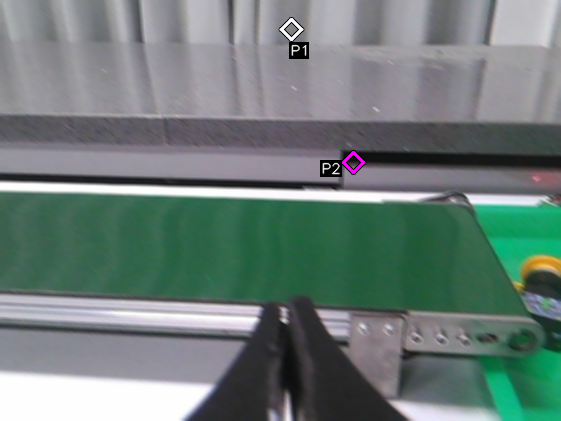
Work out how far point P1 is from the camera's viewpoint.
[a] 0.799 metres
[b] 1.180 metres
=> [b] 1.180 metres
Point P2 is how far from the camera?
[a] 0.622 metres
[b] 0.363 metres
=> [a] 0.622 metres
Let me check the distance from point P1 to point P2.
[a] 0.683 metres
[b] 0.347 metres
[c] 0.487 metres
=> [a] 0.683 metres
